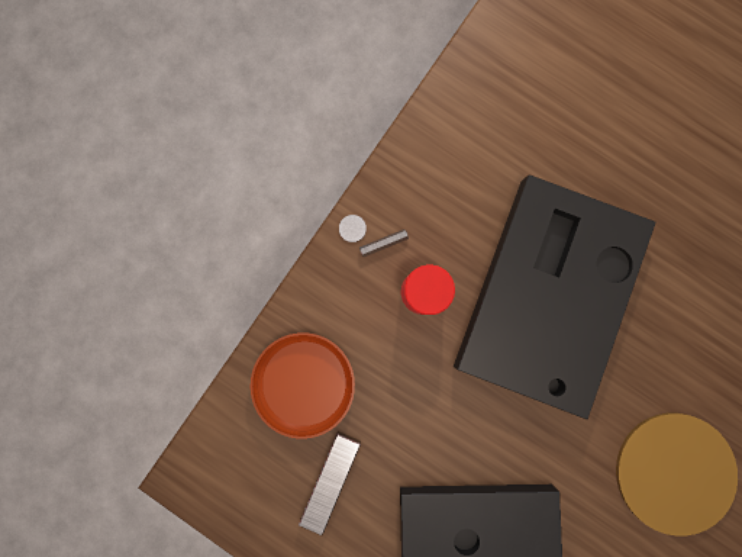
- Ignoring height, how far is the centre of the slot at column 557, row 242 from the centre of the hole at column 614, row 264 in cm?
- 4cm.
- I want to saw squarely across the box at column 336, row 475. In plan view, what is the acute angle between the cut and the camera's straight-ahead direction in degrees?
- 67 degrees.
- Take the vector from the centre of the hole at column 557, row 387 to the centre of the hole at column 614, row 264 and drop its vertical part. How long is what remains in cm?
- 10cm.
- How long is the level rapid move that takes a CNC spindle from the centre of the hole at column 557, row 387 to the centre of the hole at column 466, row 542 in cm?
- 12cm.
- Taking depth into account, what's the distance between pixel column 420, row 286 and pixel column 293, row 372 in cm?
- 12cm.
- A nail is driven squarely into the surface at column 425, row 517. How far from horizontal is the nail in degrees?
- 90 degrees.
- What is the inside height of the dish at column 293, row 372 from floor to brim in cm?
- 1cm.
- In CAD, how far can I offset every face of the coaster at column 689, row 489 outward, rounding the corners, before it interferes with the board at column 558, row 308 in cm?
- 4cm.
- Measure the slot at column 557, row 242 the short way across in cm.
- 2cm.
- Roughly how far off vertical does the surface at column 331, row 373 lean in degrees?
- 90 degrees.
